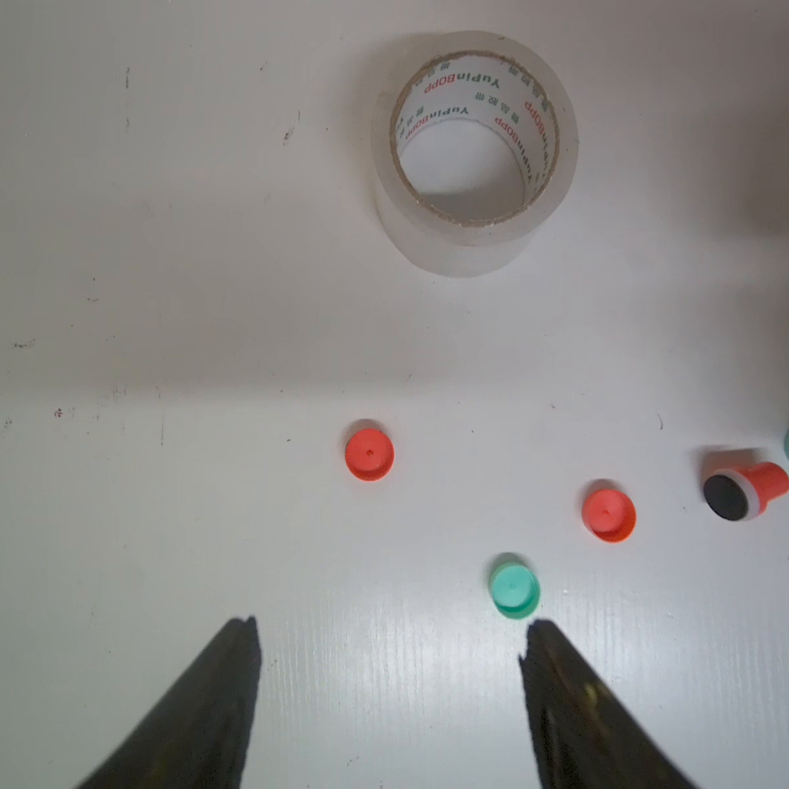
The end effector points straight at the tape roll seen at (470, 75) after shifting 3.9 cm to the right and 12.2 cm up.
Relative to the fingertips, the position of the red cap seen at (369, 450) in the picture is higher.
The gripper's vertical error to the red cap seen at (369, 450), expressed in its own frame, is 4.6 cm down.
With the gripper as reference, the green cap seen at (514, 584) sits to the right.
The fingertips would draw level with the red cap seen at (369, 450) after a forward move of 13.9 cm.
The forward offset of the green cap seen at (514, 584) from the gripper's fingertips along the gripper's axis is 10.6 cm.
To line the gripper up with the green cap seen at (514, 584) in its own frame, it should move 6.6 cm to the right and 10.6 cm down.
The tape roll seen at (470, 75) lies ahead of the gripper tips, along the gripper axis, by 20.2 cm.
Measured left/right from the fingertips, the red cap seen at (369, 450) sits 1.2 cm to the left.
